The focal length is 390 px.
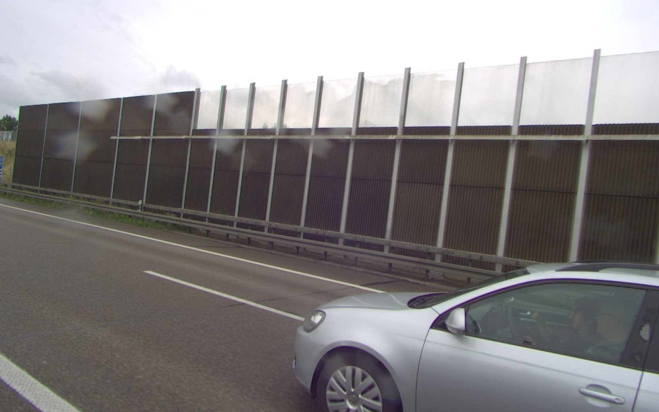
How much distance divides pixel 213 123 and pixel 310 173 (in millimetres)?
7203

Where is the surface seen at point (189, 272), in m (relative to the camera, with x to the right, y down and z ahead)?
(-3.10, 1.42, 8.65)

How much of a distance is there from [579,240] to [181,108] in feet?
64.0

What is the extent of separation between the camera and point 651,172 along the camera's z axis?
34.4ft

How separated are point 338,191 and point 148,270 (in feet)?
28.9

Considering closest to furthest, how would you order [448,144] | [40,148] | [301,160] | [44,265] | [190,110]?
[44,265], [448,144], [301,160], [190,110], [40,148]

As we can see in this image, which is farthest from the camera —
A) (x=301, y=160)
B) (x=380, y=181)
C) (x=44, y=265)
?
(x=301, y=160)

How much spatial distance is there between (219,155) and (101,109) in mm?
11902

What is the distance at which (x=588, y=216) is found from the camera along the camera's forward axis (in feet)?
36.7

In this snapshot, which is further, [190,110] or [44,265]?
[190,110]

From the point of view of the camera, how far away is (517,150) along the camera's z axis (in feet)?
40.9

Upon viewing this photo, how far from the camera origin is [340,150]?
15902 millimetres

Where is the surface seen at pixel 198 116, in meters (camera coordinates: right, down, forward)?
(-7.08, -4.66, 21.27)

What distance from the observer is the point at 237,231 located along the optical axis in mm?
16807

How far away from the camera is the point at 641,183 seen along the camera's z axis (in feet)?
34.9

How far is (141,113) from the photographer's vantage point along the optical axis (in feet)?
77.4

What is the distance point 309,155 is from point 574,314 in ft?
46.6

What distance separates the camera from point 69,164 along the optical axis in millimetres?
27804

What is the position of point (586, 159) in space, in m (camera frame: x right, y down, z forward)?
(7.63, -1.34, 11.43)

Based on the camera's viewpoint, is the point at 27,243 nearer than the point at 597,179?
Yes

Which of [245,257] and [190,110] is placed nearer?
[245,257]

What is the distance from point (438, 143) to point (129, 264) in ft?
33.8

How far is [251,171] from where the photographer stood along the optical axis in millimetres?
18421
